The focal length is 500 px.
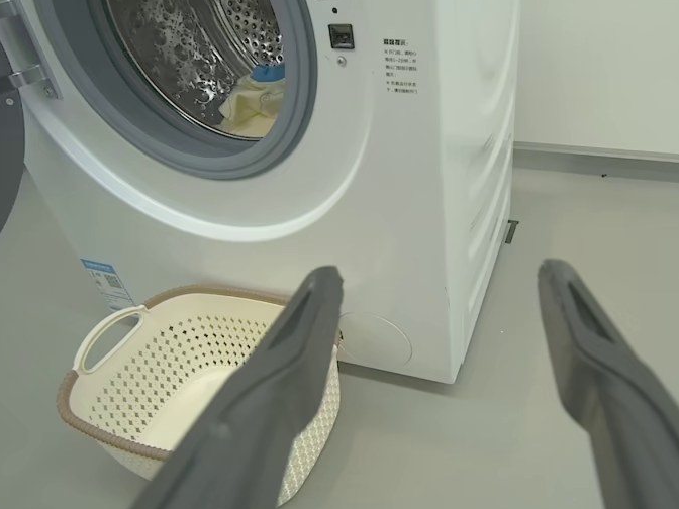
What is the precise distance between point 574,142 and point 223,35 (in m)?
0.734

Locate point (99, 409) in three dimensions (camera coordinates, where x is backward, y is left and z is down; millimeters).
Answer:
(-679, 281, 183)

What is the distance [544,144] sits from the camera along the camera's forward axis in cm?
105.3

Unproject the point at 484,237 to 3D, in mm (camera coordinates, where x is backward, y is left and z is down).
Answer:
(-721, -213, -23)

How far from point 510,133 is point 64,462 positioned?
78.9 centimetres

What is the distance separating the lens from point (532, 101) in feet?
3.303

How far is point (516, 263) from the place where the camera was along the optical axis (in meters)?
0.873

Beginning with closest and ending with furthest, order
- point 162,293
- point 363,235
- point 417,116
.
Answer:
point 417,116 < point 363,235 < point 162,293

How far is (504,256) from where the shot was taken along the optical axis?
897 mm

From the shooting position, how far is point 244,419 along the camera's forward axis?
0.251 feet

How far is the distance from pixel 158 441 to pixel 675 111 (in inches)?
42.22

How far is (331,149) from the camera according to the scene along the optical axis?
0.531 meters

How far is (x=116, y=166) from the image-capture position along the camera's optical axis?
0.698 meters

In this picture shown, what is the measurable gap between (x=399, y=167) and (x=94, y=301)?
2.401 ft

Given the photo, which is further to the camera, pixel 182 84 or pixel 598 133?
pixel 598 133

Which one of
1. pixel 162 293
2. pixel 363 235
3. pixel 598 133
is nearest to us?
pixel 363 235

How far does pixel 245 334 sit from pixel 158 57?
39.6 cm

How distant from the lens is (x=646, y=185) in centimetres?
101.1

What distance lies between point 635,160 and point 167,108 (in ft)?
3.360

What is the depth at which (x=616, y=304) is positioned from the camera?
0.755 meters

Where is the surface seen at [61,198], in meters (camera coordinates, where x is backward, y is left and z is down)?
(-0.769, 0.377, -0.080)

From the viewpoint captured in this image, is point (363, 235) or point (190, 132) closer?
point (363, 235)

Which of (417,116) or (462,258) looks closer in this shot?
(417,116)
